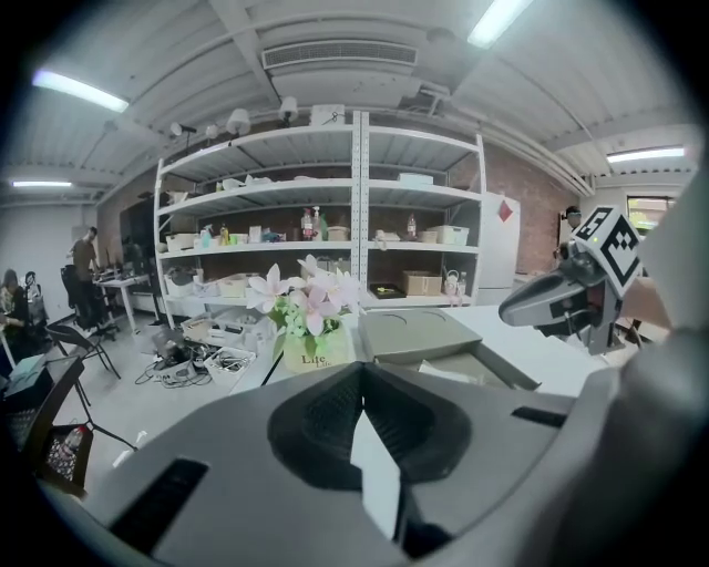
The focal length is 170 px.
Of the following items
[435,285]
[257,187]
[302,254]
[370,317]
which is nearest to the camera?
[370,317]

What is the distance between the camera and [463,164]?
158.6 centimetres

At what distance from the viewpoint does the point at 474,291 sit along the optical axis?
1.238 meters

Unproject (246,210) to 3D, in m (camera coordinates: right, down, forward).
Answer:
(-1.213, -0.799, 1.565)

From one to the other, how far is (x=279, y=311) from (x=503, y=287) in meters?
1.865

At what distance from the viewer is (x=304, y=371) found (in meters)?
0.266

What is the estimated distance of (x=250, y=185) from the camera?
1.026 meters

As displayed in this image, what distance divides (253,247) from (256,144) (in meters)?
0.855

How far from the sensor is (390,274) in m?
1.828

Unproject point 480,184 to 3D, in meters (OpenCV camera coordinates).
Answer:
(0.987, -0.790, 1.037)

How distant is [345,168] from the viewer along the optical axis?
1529 mm

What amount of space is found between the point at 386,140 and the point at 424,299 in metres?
1.299

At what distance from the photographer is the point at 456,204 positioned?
1.326 meters

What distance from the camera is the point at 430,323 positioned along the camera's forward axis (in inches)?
14.47

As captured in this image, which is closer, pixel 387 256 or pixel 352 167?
pixel 352 167

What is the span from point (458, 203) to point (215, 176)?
8.469 feet

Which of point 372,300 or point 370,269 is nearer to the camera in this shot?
point 372,300

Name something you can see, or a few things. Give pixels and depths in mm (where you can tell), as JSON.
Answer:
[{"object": "lid", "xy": [415, 327], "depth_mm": 354}, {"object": "bandages", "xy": [442, 373]}]
